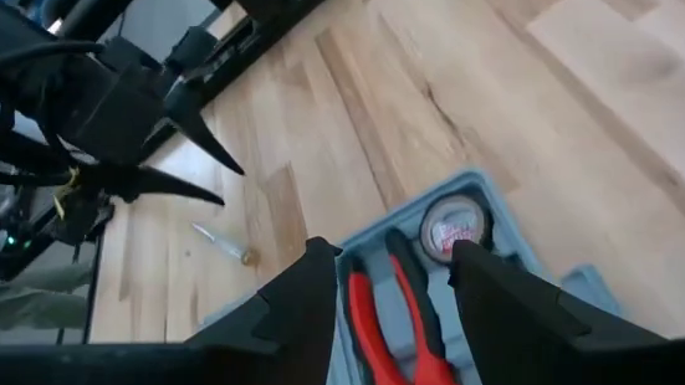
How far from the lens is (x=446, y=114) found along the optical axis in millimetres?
292

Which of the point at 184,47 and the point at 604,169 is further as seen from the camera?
the point at 184,47

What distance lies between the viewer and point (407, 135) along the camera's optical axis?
1.006ft

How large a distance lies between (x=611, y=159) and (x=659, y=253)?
0.06m

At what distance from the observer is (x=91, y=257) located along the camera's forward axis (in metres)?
0.55

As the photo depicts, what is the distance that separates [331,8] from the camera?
1.475 feet

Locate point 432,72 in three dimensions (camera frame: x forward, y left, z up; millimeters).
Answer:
(318, -71, 95)

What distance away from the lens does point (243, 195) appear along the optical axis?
1.312ft

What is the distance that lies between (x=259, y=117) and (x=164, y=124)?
0.577 ft

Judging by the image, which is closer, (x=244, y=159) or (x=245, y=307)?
(x=245, y=307)

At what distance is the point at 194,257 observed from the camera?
40.5 cm

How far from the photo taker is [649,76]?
217 mm

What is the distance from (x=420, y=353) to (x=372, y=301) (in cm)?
4.7

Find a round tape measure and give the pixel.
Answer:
[454,230]

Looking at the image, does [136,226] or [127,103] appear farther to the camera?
[136,226]

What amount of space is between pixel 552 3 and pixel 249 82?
1.098 feet

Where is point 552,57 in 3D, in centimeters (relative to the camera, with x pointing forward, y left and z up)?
(25.9, -13.8, 8.9)

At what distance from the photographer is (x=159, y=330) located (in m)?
0.39
